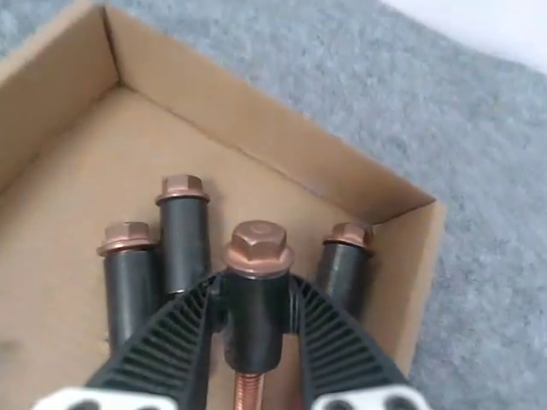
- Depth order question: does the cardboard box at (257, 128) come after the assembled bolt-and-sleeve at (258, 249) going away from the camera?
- Yes.
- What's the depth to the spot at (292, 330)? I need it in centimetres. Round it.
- Depth: 11 cm.
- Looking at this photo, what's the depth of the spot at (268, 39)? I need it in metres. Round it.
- It's roughly 0.25 m from the lens.
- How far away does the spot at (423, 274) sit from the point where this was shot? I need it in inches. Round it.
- 6 in.
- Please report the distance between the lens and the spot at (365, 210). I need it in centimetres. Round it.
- Depth: 21 cm.
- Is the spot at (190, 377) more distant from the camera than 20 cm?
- No.
